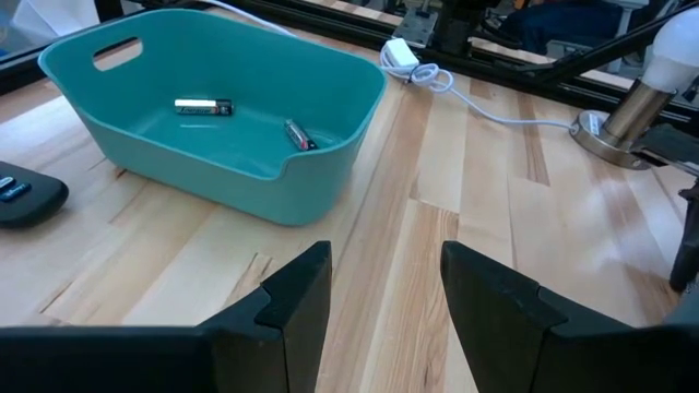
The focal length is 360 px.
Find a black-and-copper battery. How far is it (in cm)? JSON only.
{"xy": [188, 107], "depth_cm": 31.6}
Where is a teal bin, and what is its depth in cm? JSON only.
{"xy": [311, 88], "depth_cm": 30.2}
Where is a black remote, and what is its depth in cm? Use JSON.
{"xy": [33, 192], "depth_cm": 21.2}
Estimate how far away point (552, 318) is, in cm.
6.2
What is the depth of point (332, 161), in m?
0.206
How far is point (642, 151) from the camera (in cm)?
26.0
